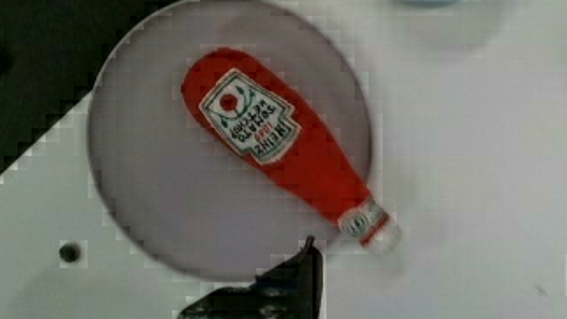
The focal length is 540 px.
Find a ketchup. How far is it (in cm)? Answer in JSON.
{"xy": [287, 153], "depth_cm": 41.9}
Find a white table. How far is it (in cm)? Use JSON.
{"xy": [523, 135], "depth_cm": 46.6}
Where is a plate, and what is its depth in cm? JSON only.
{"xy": [181, 197], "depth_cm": 44.4}
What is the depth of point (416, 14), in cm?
46.1
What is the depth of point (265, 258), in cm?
44.7
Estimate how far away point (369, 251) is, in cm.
45.0
